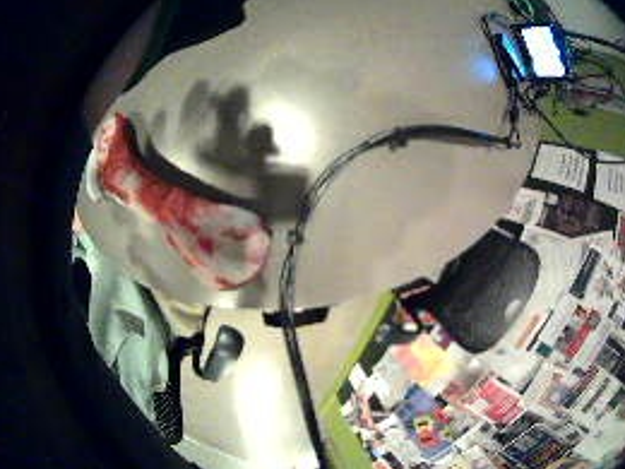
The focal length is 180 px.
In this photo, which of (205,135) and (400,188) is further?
(400,188)

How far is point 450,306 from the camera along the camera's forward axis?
55.5 cm

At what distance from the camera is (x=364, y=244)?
6.34 inches

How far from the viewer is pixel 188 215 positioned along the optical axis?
99mm

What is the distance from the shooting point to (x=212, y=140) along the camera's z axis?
0.11m

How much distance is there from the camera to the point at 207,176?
4.52 inches

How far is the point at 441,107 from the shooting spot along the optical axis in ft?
0.40

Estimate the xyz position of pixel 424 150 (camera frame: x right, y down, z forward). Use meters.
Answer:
(0.101, -0.079, 0.138)

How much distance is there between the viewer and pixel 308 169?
0.13 metres

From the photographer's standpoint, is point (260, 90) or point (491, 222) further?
point (491, 222)

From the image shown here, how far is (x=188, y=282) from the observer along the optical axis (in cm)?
13.8

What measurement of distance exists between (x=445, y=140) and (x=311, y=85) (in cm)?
14.0

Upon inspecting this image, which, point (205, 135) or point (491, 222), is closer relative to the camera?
point (205, 135)

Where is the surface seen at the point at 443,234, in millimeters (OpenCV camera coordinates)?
(155, 0, 182)

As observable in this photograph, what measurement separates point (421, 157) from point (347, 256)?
0.12 metres

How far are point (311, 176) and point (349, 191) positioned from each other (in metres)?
0.03

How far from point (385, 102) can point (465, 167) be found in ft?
0.41

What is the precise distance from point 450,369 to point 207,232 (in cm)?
111.5

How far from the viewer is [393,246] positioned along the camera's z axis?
170 millimetres

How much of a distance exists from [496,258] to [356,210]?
2.594 feet

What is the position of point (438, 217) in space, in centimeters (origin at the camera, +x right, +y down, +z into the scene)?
(13.8, -1.9, 17.0)
